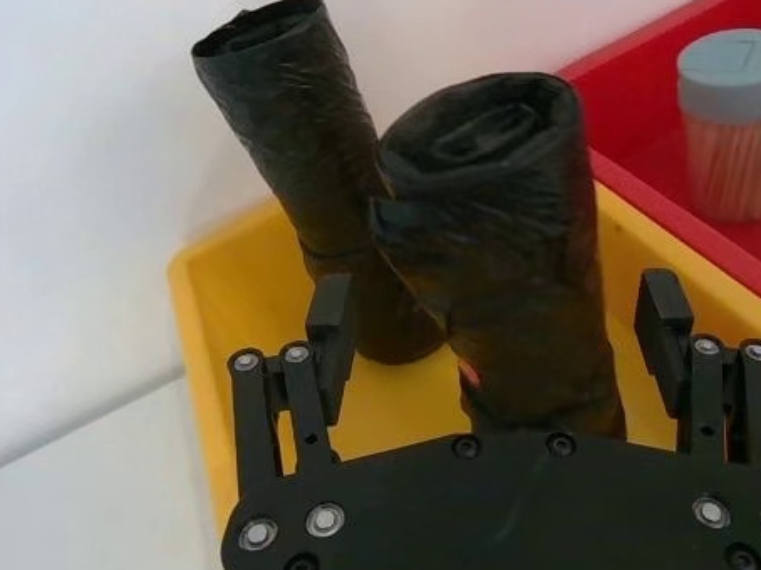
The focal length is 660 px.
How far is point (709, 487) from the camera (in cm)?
11.0
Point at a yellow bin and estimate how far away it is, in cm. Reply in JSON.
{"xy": [240, 282], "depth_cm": 34.0}
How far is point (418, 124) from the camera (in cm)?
15.6
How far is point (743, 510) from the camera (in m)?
0.106
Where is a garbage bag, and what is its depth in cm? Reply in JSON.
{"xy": [274, 71], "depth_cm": 22.0}
